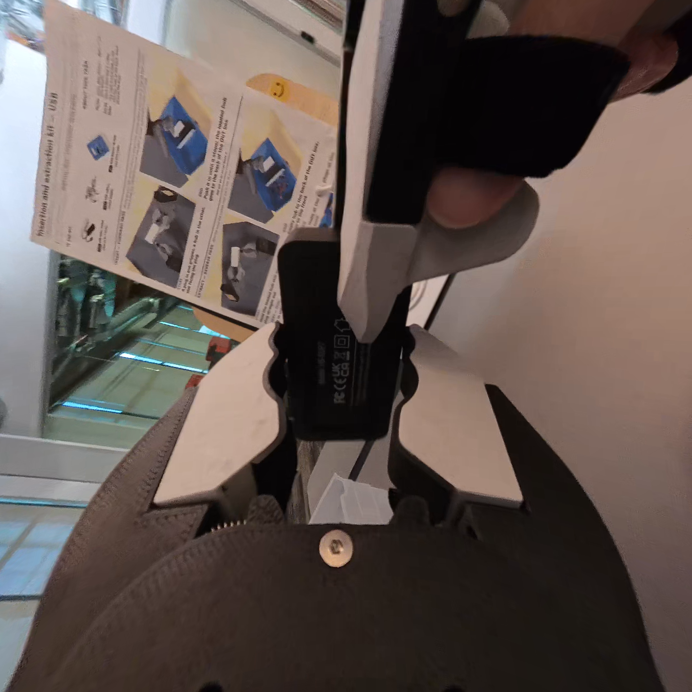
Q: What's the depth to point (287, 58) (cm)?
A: Approximately 313.0 cm
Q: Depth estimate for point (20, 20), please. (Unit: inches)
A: Approximately 68.4 in
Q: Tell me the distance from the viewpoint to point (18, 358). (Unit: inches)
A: Approximately 92.8 in
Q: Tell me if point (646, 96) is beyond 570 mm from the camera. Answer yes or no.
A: No
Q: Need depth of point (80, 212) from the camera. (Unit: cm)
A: Approximately 39.5 cm
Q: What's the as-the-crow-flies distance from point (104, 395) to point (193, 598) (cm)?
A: Approximately 511.3 cm
